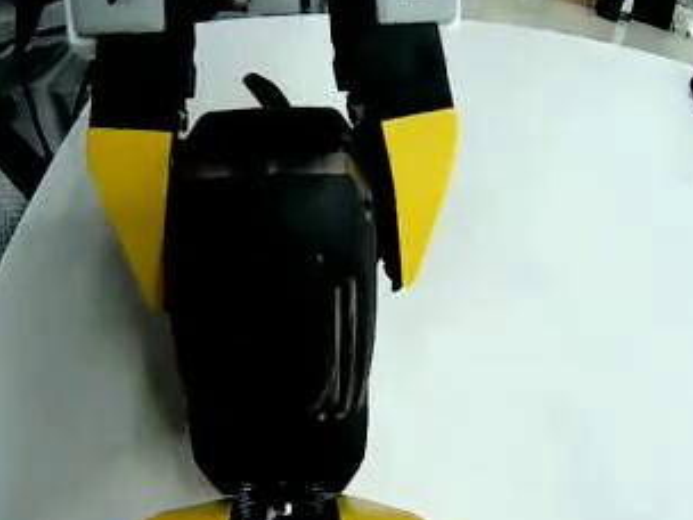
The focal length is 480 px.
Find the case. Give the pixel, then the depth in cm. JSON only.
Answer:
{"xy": [274, 288], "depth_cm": 9.0}

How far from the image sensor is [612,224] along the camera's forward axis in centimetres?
22.5

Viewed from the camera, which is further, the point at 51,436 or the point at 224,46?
the point at 224,46

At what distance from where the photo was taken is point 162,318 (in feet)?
0.55

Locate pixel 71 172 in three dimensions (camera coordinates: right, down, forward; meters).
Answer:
(-0.148, -0.050, 0.230)

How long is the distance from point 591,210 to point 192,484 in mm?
223

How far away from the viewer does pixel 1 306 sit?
163 mm

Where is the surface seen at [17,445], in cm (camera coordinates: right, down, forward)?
(-10.6, 6.2, 12.3)

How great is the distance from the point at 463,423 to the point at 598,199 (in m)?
0.16

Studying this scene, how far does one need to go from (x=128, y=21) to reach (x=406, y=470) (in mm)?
140

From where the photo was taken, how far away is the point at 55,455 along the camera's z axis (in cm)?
12.4

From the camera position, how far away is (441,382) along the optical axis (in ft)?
0.51

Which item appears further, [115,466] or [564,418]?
[564,418]

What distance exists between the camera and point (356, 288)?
0.310 ft

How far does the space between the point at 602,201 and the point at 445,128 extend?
16.9cm

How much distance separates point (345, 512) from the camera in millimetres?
94

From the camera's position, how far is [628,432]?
5.67 inches

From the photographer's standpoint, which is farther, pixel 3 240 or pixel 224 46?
pixel 224 46
